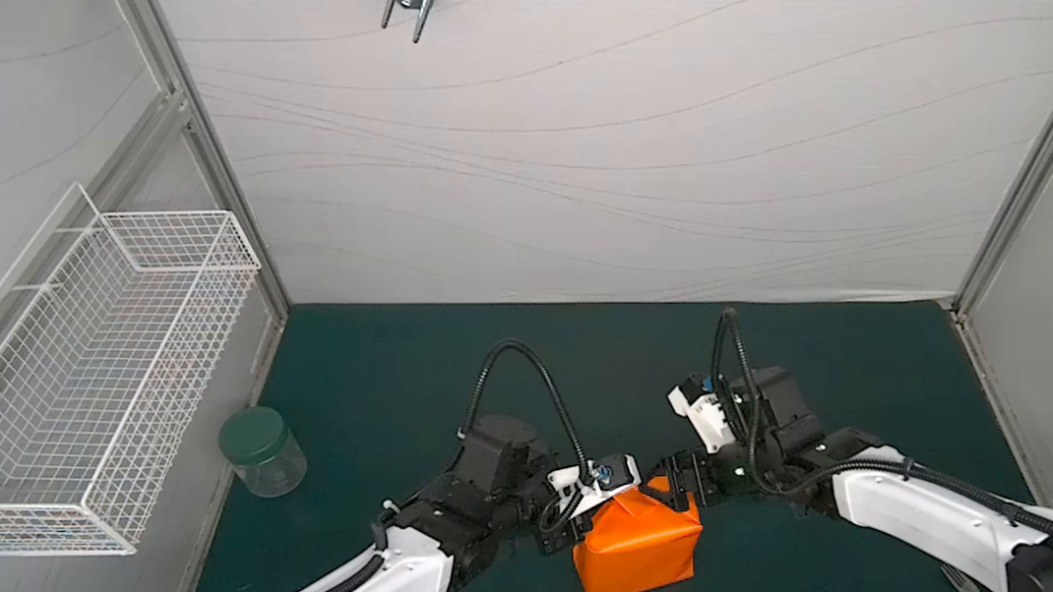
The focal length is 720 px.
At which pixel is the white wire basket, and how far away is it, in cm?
(58, 416), 70.0 cm
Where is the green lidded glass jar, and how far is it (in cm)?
(271, 460), 94.0 cm
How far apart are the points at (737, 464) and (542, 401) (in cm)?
22.1
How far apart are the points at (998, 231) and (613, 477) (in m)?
0.82
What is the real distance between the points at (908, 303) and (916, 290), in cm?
3.2
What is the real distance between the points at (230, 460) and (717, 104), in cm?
80.6
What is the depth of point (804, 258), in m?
1.21
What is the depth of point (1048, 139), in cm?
101.9
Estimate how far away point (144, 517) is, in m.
0.62
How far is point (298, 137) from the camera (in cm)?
101.7
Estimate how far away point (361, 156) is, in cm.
104.7
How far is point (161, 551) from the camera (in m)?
0.93
